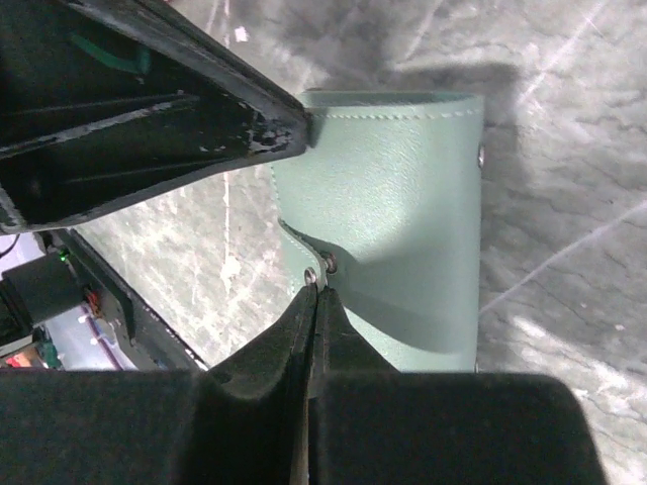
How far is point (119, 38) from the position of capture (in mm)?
101

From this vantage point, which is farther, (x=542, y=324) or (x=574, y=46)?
(x=542, y=324)

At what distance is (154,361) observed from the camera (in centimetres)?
43.2

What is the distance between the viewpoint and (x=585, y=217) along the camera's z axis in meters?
0.114

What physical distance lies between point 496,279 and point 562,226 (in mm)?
28

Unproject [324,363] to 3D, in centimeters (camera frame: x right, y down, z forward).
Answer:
(0.0, 2.3, 8.2)

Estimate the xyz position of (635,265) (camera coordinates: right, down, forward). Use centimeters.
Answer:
(8.1, 0.6, 11.0)

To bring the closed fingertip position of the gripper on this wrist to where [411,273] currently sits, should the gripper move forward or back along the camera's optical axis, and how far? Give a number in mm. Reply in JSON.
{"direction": "back", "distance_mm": 20}

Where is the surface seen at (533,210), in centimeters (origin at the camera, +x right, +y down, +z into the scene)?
(6.0, -0.9, 12.3)

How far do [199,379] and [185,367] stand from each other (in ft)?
1.248

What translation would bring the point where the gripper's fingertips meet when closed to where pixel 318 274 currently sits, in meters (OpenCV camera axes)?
(0.000, -0.007, -0.004)

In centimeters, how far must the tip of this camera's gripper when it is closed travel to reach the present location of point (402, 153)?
5.8

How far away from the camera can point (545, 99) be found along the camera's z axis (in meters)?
0.109

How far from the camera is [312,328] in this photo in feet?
0.341

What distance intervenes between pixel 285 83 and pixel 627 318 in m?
0.138

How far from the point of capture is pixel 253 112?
4.81 inches

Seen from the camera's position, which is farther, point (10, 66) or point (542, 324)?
point (542, 324)

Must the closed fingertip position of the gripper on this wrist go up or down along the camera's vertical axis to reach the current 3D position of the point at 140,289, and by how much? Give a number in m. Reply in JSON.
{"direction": "down", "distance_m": 0.023}

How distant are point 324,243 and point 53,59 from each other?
0.088m

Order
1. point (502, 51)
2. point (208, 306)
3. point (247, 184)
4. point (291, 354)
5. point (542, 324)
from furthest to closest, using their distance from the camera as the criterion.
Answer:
point (208, 306) > point (247, 184) > point (542, 324) > point (502, 51) > point (291, 354)

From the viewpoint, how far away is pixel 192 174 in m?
0.127

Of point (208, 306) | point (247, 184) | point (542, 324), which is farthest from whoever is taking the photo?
point (208, 306)

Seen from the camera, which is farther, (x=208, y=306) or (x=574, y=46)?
(x=208, y=306)

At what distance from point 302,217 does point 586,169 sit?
8.5 centimetres

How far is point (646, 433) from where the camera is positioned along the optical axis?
0.127 m

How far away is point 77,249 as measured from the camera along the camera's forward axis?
45.5cm

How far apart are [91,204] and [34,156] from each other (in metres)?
0.017
